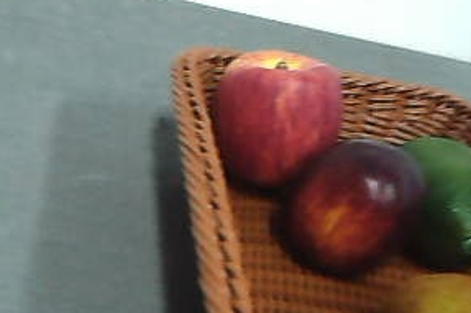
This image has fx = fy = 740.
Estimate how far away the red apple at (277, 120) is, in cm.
39.2
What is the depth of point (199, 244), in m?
0.27
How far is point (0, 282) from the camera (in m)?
0.31
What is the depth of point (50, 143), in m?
0.42
